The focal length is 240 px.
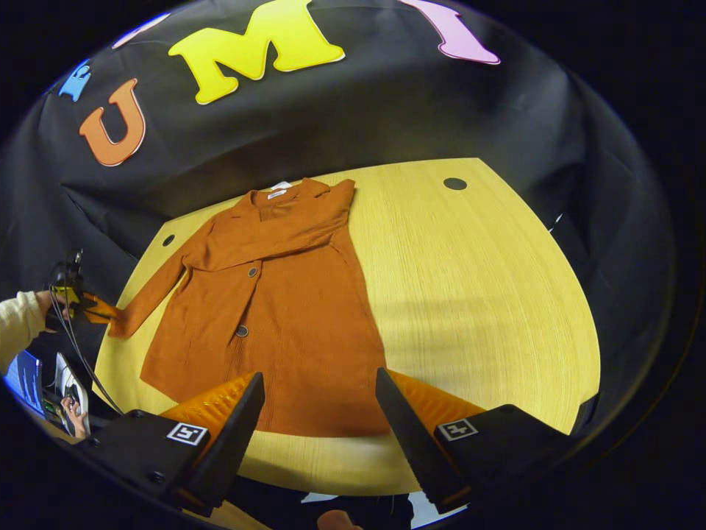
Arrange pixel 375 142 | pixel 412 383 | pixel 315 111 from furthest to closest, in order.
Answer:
pixel 375 142 → pixel 315 111 → pixel 412 383

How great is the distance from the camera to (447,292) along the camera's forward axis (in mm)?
313

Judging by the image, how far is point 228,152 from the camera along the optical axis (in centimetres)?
48.2

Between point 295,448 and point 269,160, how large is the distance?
68.1cm

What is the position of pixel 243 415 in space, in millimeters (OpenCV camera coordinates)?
(-50, 84, 84)

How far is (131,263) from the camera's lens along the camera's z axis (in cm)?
66.4

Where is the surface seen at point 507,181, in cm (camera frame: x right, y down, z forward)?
(50.1, -29.7, 59.2)

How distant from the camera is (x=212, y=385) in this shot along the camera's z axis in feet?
0.836

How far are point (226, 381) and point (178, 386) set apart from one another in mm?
113

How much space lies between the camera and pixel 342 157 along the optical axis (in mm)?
565

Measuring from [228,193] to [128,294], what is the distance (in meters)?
0.492

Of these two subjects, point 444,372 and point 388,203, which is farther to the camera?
point 388,203

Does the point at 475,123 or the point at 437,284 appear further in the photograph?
the point at 475,123

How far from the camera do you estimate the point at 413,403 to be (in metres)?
0.098

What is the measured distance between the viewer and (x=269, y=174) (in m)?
0.590

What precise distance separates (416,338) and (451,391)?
0.090 metres

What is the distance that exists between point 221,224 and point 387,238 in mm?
443

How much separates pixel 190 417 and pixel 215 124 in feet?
2.034

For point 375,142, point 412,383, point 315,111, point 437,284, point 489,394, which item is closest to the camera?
point 412,383

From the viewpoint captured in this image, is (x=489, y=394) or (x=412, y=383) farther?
(x=489, y=394)

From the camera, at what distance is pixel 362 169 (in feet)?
1.965

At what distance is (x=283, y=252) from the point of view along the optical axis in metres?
0.405

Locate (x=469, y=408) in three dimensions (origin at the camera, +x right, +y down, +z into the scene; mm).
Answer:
(61, 78, 85)
